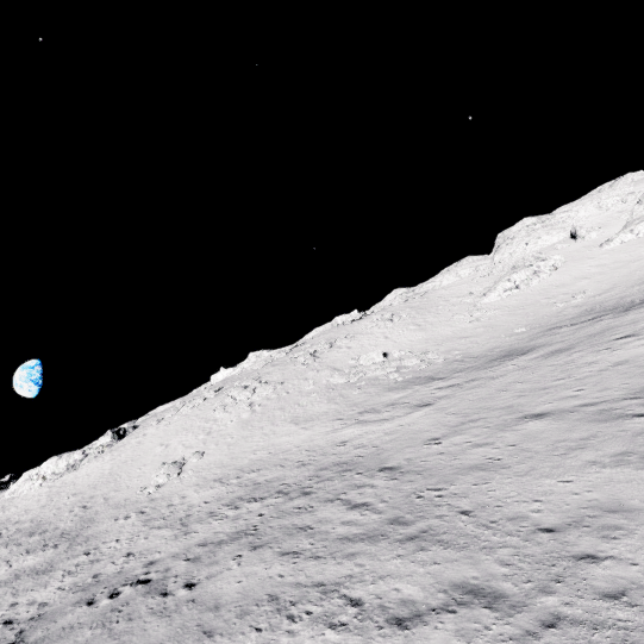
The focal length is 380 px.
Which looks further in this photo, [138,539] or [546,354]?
[546,354]

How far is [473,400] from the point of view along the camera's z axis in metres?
21.3

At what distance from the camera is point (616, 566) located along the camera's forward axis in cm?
798

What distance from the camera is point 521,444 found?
47.0 feet

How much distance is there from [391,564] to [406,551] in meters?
0.61

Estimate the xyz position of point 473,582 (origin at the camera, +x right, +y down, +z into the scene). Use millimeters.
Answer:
(3404, 5943, 8611)

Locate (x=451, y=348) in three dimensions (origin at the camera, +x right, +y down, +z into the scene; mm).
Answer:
(12351, 2681, 37284)

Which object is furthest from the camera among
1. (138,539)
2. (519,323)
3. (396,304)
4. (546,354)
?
(396,304)

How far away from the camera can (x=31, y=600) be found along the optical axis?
53.8 ft

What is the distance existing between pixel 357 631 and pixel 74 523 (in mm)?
27082

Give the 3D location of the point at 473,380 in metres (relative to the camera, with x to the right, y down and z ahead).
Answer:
(9.90, 3.96, 25.61)

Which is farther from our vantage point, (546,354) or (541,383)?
(546,354)

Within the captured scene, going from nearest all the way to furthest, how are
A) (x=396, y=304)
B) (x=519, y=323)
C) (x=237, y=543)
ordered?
(x=237, y=543) → (x=519, y=323) → (x=396, y=304)

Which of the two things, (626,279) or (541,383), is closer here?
(541,383)

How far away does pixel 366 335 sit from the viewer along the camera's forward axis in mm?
48889

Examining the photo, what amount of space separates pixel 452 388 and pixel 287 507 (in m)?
14.2

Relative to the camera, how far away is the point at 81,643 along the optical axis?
36.6 feet

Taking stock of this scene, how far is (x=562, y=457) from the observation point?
41.2 ft

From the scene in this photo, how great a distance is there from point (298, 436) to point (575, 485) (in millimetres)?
19440

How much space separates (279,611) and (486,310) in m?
41.7

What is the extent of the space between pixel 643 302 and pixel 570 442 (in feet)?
75.1

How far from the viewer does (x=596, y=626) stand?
22.3 feet

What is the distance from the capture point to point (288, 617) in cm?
919
